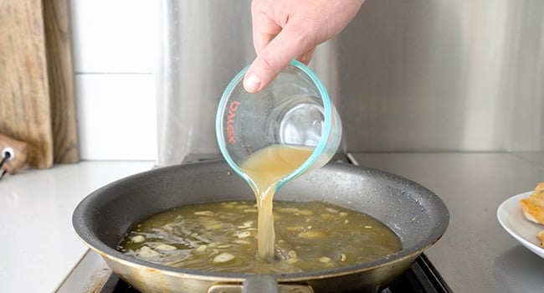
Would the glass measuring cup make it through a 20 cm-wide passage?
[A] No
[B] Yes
[B]
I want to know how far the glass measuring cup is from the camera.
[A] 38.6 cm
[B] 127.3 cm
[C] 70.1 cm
[C]
